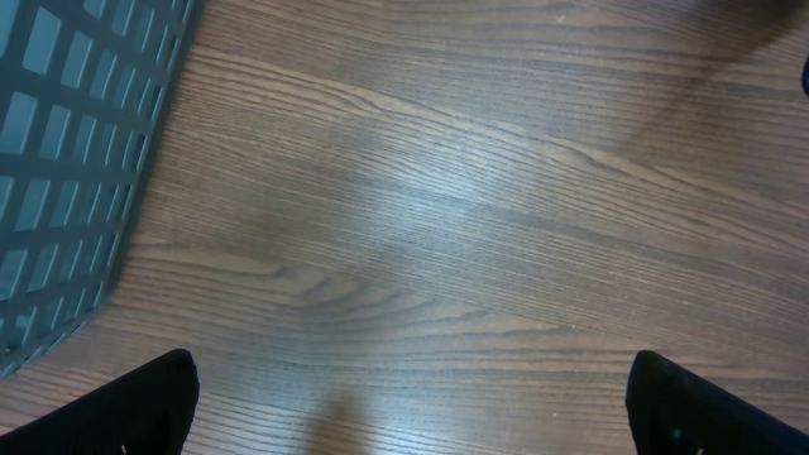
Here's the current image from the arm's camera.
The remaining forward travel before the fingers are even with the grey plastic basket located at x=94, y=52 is 14.9 centimeters.
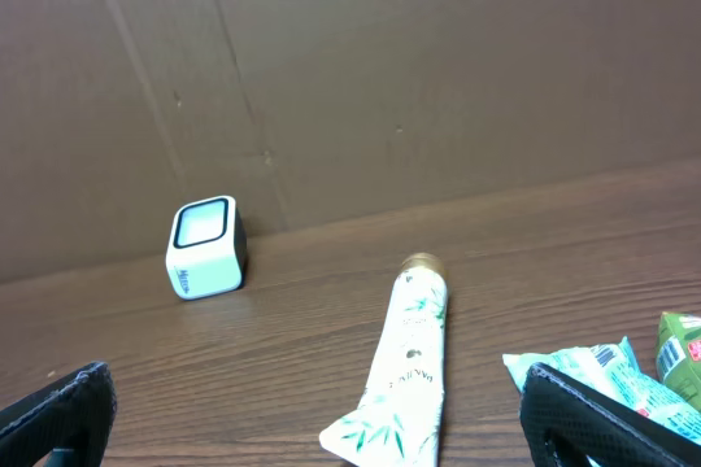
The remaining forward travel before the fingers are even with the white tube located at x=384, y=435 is 11.2 centimeters.
